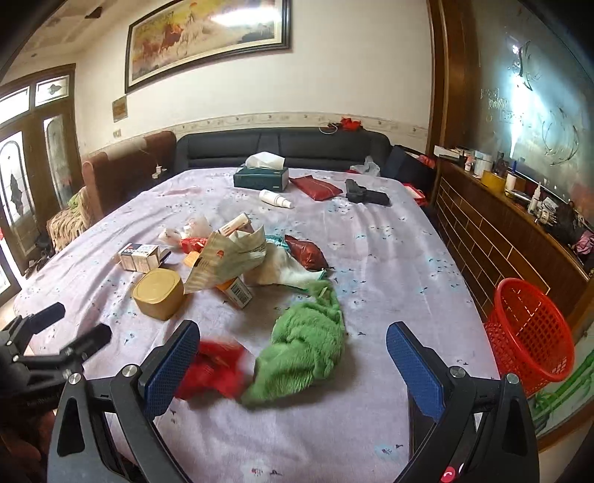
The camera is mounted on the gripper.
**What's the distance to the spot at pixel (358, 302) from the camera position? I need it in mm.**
Approximately 282 millimetres

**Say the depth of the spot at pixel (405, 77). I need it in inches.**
Approximately 48.1 inches

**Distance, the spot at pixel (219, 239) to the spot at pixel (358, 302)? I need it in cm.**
Approximately 18.7 centimetres

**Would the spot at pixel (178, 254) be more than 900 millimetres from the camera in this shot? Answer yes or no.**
No

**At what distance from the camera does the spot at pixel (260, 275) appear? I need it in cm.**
Approximately 28.5 centimetres

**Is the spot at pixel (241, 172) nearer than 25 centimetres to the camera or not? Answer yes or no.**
No

